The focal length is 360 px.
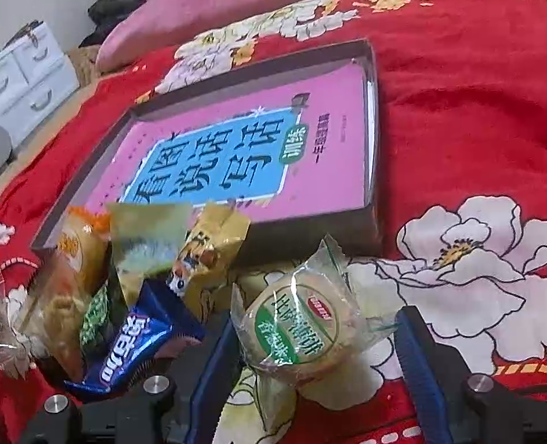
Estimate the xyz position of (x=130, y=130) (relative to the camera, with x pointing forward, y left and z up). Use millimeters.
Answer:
(412, 182, 113)

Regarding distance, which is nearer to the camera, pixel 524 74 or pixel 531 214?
pixel 531 214

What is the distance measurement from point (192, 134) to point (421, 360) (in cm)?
32.3

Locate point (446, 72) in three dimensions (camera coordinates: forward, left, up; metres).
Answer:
(0.254, -0.142, 0.127)

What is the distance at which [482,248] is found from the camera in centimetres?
13.8

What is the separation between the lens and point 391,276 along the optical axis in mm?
155

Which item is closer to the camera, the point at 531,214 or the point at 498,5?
the point at 531,214

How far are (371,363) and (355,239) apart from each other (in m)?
0.065

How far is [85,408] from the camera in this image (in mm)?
72

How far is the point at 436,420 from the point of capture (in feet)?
0.215

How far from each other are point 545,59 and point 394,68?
0.471ft

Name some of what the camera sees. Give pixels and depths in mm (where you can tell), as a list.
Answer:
- pink book (237, 159): 285 mm
- red flowered blanket (527, 142): 189 mm
- blue cookie packet (133, 350): 130 mm
- shallow dark box (312, 232)
- round pastry packet (295, 316): 107 mm

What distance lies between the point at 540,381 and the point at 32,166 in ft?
2.307

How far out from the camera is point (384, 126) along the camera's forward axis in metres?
0.244

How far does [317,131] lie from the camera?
0.271 m

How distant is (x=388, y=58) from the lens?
0.307 metres

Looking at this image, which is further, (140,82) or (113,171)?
(140,82)

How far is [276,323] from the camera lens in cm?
10.7
